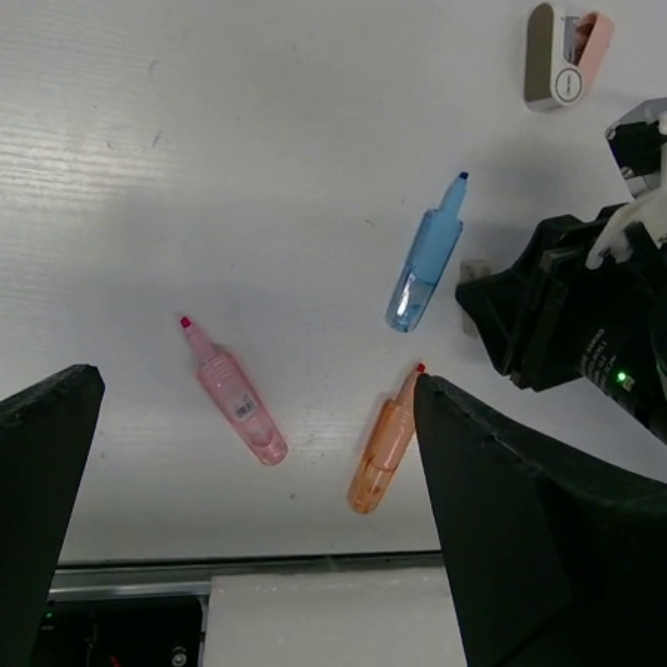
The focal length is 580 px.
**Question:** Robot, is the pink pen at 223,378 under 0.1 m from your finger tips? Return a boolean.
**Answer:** false

